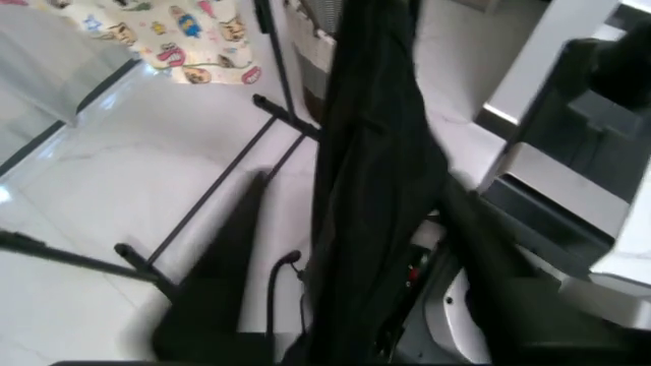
Operator: Which has the larger distance to the camera, pixel (70, 221) or pixel (624, 184)?
Robot: Pixel (70, 221).
Operator: Could you estimate how far pixel (57, 317) is from the camera?
Robot: About 97.5 cm.
Operator: For this image, determine the depth of pixel (229, 176).
Robot: About 115.9 cm.
